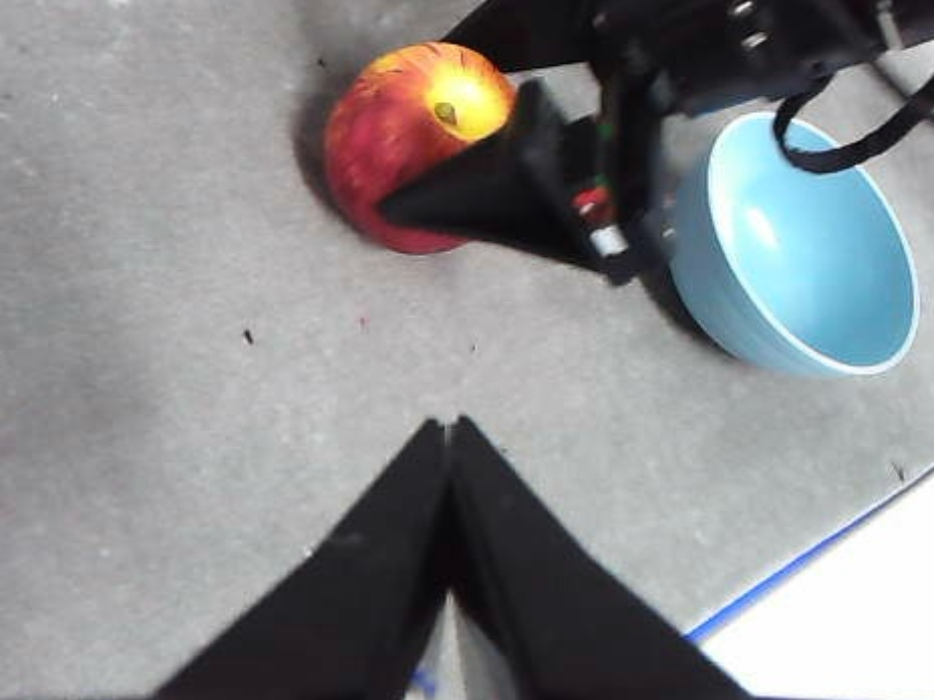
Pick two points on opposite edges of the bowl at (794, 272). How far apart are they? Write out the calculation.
Actual size ≈ 11.5 cm
Edges: (679, 190), (915, 333)
Apparent size = sqrt((915 - 679)^2 + (333 - 190)^2) = 276 px
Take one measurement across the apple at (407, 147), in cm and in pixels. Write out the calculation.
Actual size ≈ 7.5 cm
Edges: (374, 237), (446, 43)
Apparent size = sqrt((446 - 374)^2 + (237 - 43)^2) = 207 px
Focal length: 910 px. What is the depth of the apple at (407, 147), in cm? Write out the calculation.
Depth = focal length * actual size / apparent size = 910 * 7.5 / 207 = 33.0 cm
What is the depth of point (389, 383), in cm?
33.4
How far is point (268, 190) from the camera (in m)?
0.34
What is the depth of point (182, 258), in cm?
31.4
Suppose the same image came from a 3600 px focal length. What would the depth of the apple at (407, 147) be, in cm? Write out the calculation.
Depth = focal length * actual size / apparent size = 3600 * 7.5 / 207 = 130.4 cm
